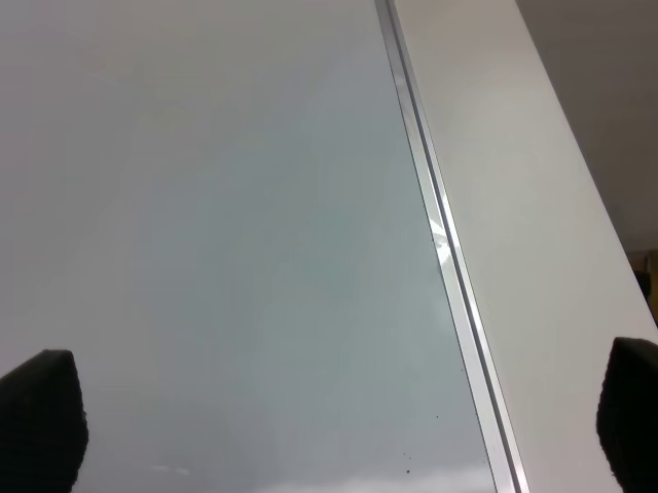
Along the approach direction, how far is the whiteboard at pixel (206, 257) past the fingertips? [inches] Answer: 11.7 inches
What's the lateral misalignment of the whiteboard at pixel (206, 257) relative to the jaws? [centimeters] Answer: 7.9 centimeters left
